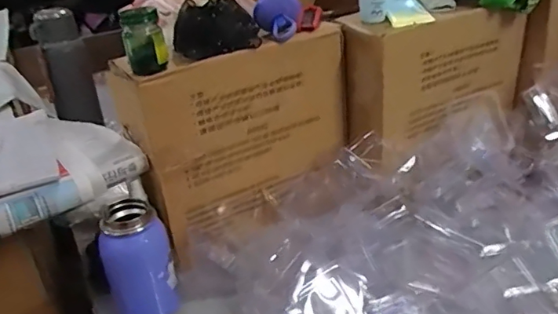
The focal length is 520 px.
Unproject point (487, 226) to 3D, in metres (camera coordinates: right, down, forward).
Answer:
(0.272, 0.090, 0.679)

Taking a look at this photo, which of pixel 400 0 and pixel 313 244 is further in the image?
pixel 400 0

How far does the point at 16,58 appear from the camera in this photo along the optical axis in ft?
4.977

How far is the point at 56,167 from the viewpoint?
0.588 meters

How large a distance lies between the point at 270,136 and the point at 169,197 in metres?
0.154

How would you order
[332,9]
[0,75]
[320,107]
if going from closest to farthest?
[320,107]
[332,9]
[0,75]

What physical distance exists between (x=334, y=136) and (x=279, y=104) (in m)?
0.106

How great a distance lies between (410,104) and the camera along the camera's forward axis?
711mm

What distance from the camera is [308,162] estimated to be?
744 mm

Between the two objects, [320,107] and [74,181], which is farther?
[320,107]

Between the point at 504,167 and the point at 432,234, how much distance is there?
0.167 metres

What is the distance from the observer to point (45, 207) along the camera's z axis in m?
0.567

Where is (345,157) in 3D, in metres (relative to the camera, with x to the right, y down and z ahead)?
(0.091, 0.001, 0.710)

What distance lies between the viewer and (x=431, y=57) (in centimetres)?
69.7

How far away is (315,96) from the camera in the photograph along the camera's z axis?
707 mm

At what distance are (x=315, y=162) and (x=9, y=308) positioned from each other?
0.447 metres

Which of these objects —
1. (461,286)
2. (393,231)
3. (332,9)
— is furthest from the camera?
(332,9)

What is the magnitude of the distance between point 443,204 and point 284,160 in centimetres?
21.7

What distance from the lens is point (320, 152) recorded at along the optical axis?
0.748 meters

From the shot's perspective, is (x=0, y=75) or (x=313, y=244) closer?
(x=313, y=244)

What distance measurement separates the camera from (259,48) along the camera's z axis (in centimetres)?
63.3

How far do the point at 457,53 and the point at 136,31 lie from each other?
0.434 metres

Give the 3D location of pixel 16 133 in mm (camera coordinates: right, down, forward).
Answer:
(-380, -35, 755)
